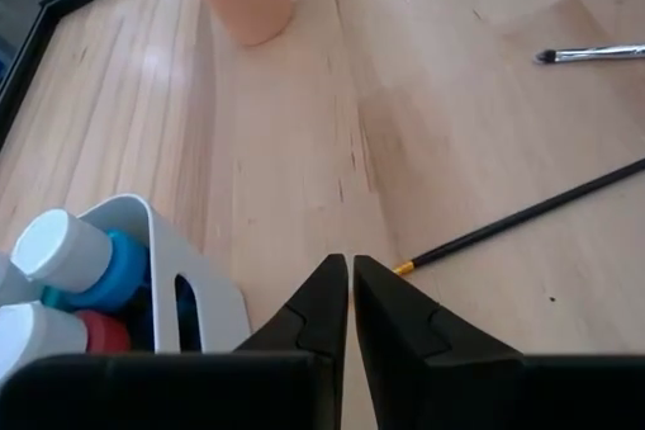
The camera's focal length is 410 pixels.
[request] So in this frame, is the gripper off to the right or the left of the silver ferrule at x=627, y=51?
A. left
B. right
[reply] A
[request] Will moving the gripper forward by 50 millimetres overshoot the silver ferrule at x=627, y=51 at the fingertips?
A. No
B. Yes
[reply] A
